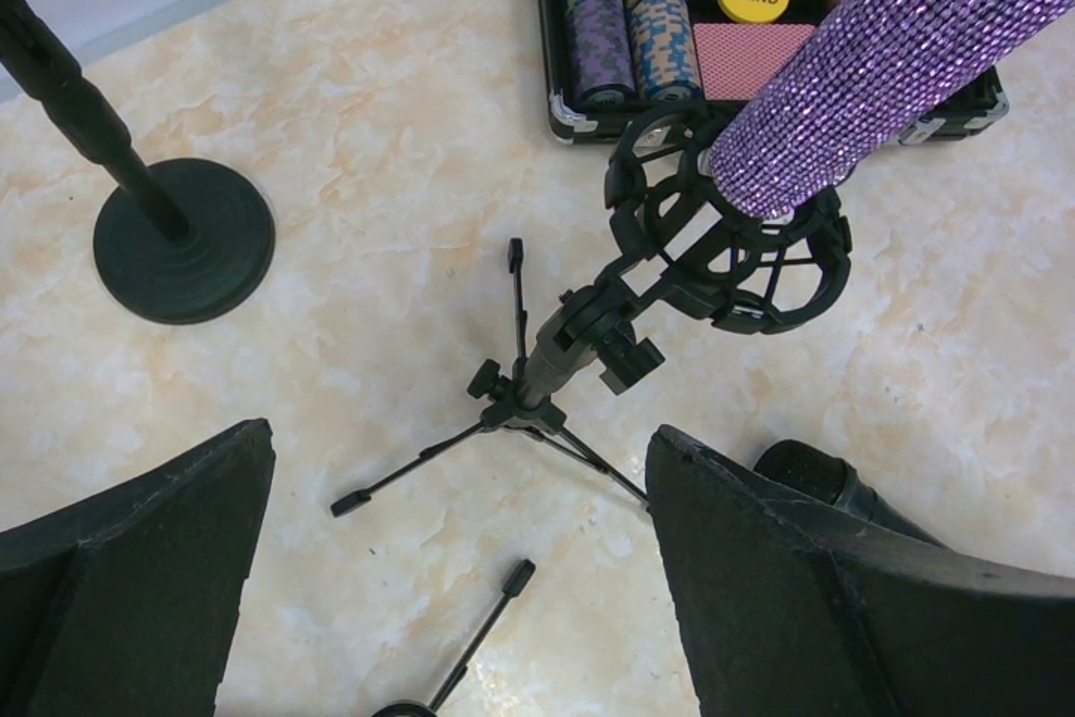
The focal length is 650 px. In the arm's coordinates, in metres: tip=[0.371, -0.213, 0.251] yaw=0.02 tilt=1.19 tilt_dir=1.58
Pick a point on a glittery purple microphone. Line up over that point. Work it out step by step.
Glittery purple microphone: at (892, 53)
Where the gripper would land: (444, 521)
Gap right in the image ≈ 0.106 m
Gap up in the image ≈ 0.090 m
Image right, in the arm's axes = (cos(yaw), sin(yaw)) = (cos(0.02), sin(0.02)) = (1.000, 0.020)
Image up, in the arm's axes = (-sin(yaw), cos(yaw)) = (-0.020, 1.000)
Move = gap right · image right + gap up · image up = 0.106 · (1.000, 0.020) + 0.090 · (-0.020, 1.000) = (0.104, 0.092) m
Target = tip + move = (0.371, -0.213) + (0.104, 0.092) = (0.475, -0.121) m
Distance to move = √(0.104² + 0.092²) = 0.139 m
Lined up before moving (within 0.02 m)? 0.139 ≥ 0.02, so no
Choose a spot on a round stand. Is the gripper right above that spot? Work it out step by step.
Round stand: at (184, 280)
Where the gripper would land: (444, 521)
Gap right in the image ≈ -0.158 m
Gap up in the image ≈ 0.137 m
Image right, in the arm's axes = (cos(yaw), sin(yaw)) = (cos(0.02), sin(0.02)) = (1.000, 0.020)
Image up, in the arm's axes = (-sin(yaw), cos(yaw)) = (-0.020, 1.000)
Move = gap right · image right + gap up · image up = -0.158 · (1.000, 0.020) + 0.137 · (-0.020, 1.000) = (-0.161, 0.134) m
Target = tip + move = (0.371, -0.213) + (-0.161, 0.134) = (0.210, -0.079) m
Distance to move = √((-0.161)² + 0.134²) = 0.209 m
Lined up (within 0.02 m)? 0.209 ≥ 0.02, so no
